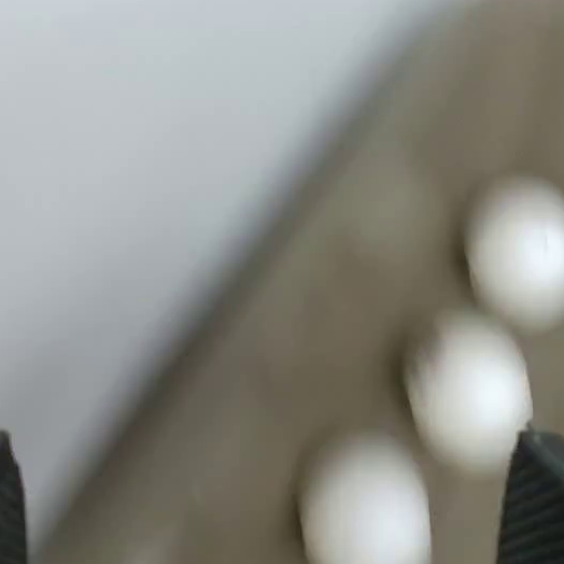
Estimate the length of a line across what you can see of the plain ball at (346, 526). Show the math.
Actual size: about 4.2 cm
Endpoints: (301, 530), (429, 521)
Size in the image = sqrt((429 - 301)^2 + (530 - 521)^2) = 128 px
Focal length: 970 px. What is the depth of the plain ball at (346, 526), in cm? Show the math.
Distance from the camera = focal length * actual size / size in the image = 970 * 4.2 / 128 = 31.8 cm
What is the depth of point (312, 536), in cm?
31.4
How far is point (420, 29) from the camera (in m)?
0.34
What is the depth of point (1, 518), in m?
0.11
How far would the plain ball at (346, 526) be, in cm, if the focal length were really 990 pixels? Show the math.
Distance from the camera = focal length * actual size / size in the image = 990 * 4.2 / 128 = 32.5 cm
